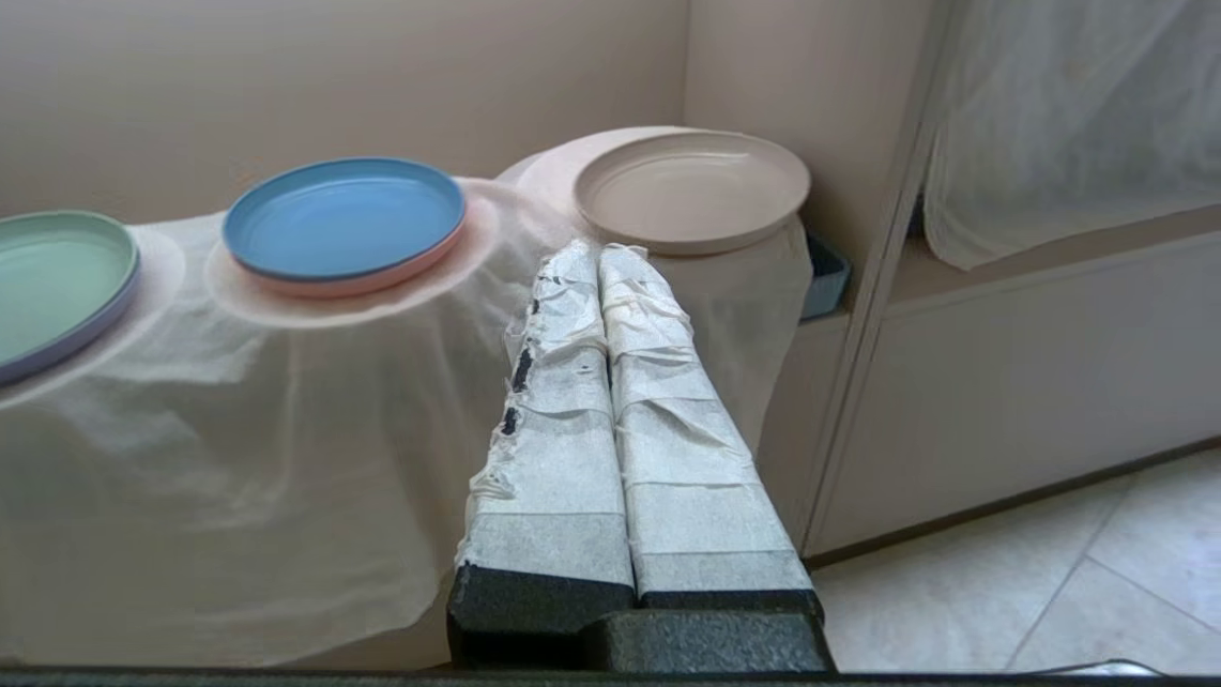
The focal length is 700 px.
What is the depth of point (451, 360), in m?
0.521
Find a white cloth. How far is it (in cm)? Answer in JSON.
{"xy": [182, 506], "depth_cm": 46.9}
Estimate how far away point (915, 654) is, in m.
0.768
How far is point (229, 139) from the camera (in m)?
0.734
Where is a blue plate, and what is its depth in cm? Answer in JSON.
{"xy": [345, 217], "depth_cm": 61.0}
